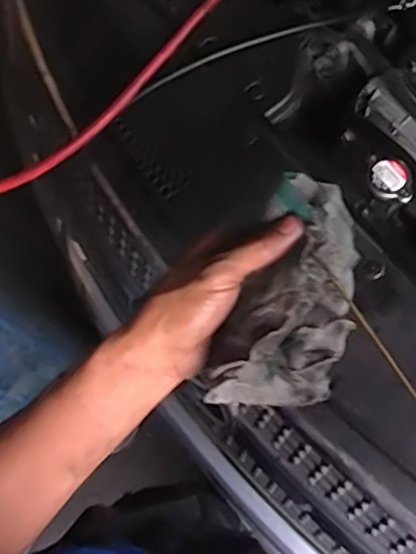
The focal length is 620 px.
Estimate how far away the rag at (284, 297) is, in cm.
42.3
